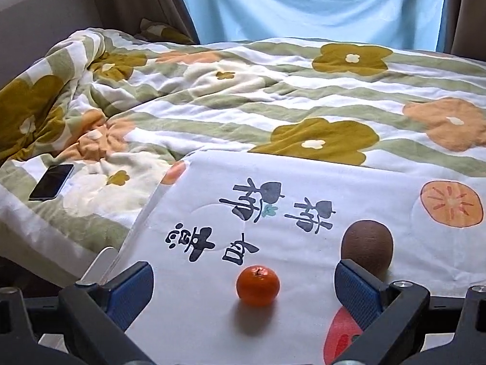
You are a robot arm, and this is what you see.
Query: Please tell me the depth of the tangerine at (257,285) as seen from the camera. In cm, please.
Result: ~28.6 cm.
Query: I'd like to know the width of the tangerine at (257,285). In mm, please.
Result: ~37 mm.
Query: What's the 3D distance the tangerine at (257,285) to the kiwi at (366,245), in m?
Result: ~0.101 m.
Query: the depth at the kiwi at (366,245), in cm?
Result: ~29.7 cm.
